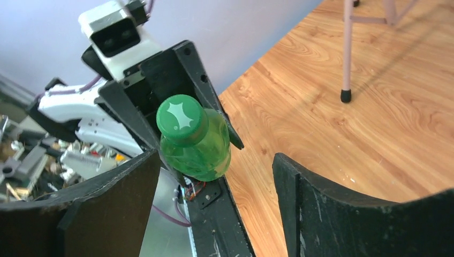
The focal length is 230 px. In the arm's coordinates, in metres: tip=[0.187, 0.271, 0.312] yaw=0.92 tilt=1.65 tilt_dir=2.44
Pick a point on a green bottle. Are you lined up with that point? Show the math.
Green bottle: pixel (191, 125)
Where the gripper would land if lowered straight down: (215, 154)
Gap right in the picture ≈ 0.002 m
Gap up in the picture ≈ 0.005 m
Picture right, in the arm's axes = (cos(yaw), sin(yaw)) = (cos(0.92), sin(0.92)) = (0.606, 0.796)
Picture up, in the arm's axes = (-sin(yaw), cos(yaw)) = (-0.796, 0.606)
Move = gap right * picture right + gap up * picture up = 0.002 * (0.606, 0.796) + 0.005 * (-0.796, 0.606) = (-0.003, 0.005) m
New position = tip + move = (0.187, 0.271) + (-0.003, 0.005) = (0.184, 0.276) m
Length of the move = sqrt((-0.003)^2 + 0.005^2) = 0.006 m
Lined up (within 0.02 m)? 0.006 < 0.02, so yes
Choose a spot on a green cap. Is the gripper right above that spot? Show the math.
Green cap: pixel (180, 113)
Where the gripper would land if lowered straight down: (215, 154)
Gap right in the picture ≈ -0.001 m
Gap up in the picture ≈ 0.012 m
Picture right, in the arm's axes = (cos(yaw), sin(yaw)) = (cos(0.92), sin(0.92)) = (0.606, 0.796)
Picture up, in the arm's axes = (-sin(yaw), cos(yaw)) = (-0.796, 0.606)
Move = gap right * picture right + gap up * picture up = -0.001 * (0.606, 0.796) + 0.012 * (-0.796, 0.606) = (-0.010, 0.006) m
New position = tip + move = (0.187, 0.271) + (-0.010, 0.006) = (0.177, 0.277) m
Length of the move = sqrt((-0.010)^2 + 0.006^2) = 0.012 m
Lined up (within 0.02 m)? 0.012 < 0.02, so yes
